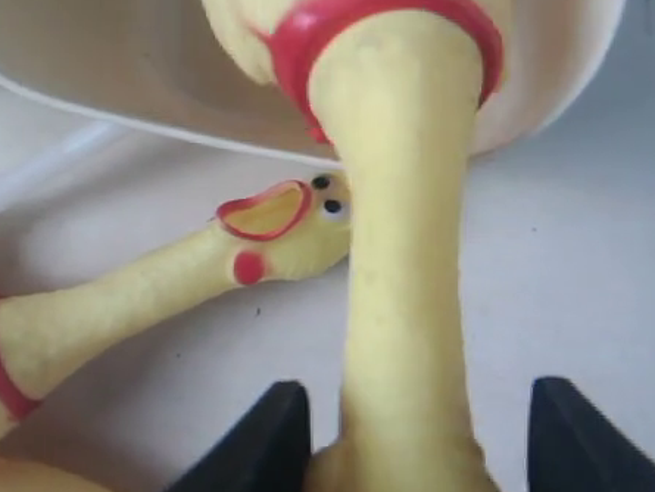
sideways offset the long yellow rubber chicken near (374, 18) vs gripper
Left 0.7cm
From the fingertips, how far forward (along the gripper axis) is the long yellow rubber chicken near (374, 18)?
Roughly 3.8cm
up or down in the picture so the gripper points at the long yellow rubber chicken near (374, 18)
Up
